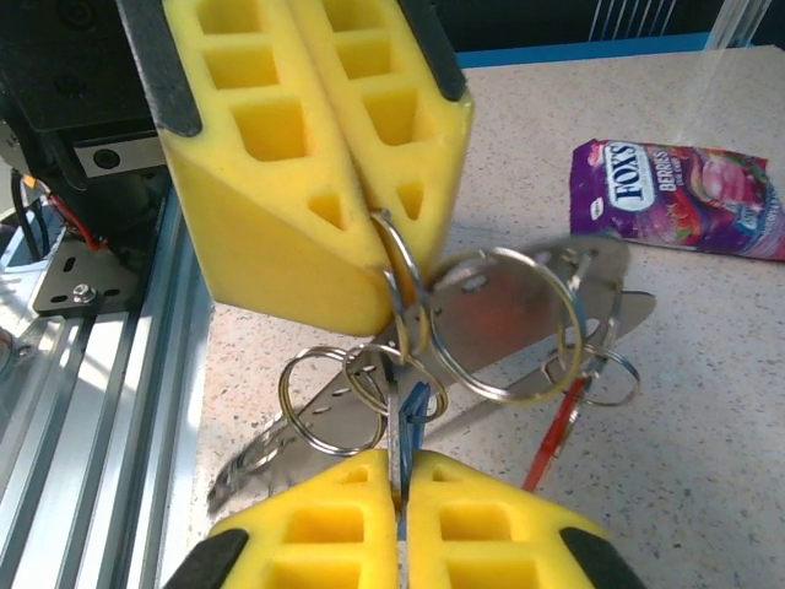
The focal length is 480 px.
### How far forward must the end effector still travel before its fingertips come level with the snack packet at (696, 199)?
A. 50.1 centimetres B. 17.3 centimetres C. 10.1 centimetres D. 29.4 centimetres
D. 29.4 centimetres

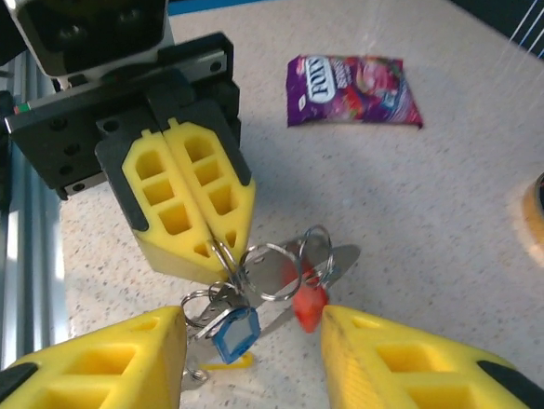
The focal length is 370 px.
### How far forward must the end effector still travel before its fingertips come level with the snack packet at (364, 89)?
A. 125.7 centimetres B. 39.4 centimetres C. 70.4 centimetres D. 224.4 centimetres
B. 39.4 centimetres

